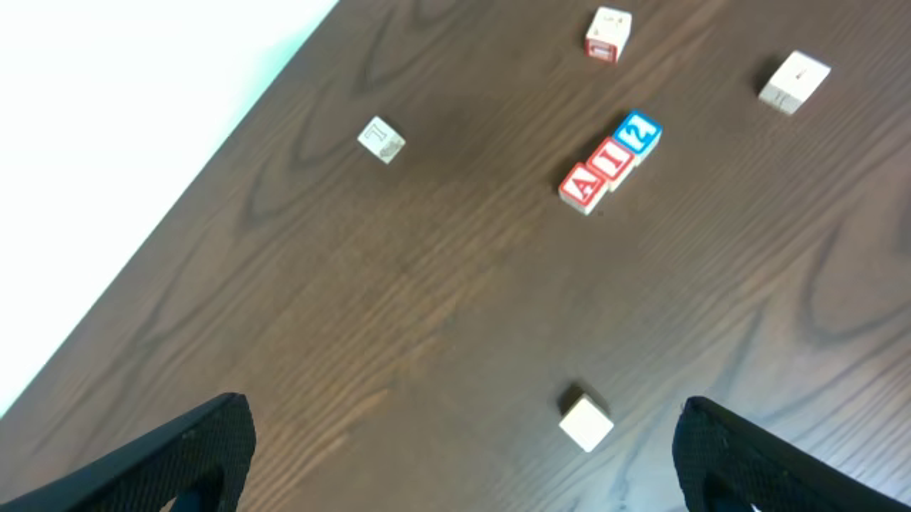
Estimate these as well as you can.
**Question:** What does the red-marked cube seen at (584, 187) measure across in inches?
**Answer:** around 1.3 inches

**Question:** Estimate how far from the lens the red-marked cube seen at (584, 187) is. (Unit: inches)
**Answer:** around 15.3 inches

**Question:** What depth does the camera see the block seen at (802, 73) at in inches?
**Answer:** around 14.0 inches

